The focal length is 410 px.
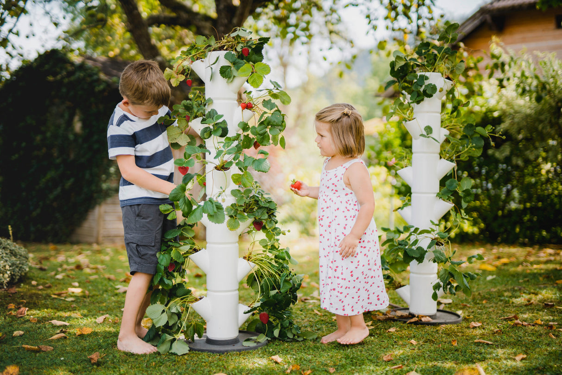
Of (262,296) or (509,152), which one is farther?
(509,152)

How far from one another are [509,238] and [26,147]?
26.2ft

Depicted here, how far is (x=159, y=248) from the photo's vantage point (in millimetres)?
2223

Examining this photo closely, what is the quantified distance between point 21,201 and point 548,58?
334 inches

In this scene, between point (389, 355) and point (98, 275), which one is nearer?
point (389, 355)

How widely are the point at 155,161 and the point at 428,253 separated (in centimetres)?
179

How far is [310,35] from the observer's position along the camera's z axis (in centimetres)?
578

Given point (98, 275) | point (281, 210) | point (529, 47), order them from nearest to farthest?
1. point (98, 275)
2. point (281, 210)
3. point (529, 47)

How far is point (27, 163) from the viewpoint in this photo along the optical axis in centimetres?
694

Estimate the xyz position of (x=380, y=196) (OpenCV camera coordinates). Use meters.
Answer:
(1.87, 0.16, 7.75)

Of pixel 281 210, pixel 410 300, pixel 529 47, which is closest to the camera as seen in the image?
pixel 410 300

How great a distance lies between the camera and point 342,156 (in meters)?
2.37

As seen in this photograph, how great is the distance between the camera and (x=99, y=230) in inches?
268

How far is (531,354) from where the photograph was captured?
6.57 ft

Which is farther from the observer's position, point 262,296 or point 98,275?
point 98,275

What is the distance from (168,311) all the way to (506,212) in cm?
600

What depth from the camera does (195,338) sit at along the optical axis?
2.39 metres

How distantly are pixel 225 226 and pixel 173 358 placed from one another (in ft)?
2.26

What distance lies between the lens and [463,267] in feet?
15.5

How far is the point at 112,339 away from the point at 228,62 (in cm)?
166

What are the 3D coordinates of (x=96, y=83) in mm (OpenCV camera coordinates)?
(-3025, -1704, 6781)

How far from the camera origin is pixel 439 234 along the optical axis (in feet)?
8.48

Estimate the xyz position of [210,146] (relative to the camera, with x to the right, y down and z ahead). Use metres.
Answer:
(-0.37, -0.21, 2.17)
